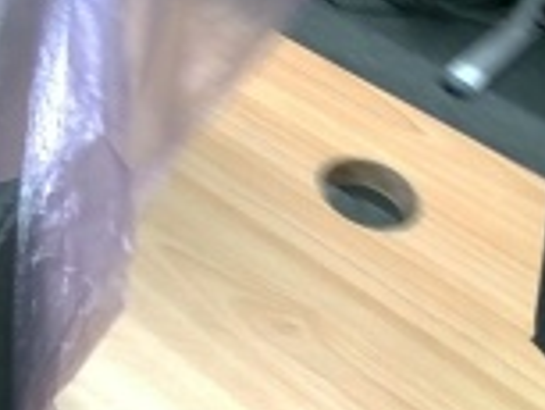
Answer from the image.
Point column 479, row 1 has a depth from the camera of 1946 mm.
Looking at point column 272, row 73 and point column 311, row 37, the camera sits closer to point column 272, row 73.
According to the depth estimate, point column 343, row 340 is 311 mm from the camera.
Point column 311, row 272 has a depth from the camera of 332 mm.
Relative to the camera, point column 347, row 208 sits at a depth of 372 mm.
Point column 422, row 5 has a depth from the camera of 1920 mm.
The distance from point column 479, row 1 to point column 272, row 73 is 1656 mm.
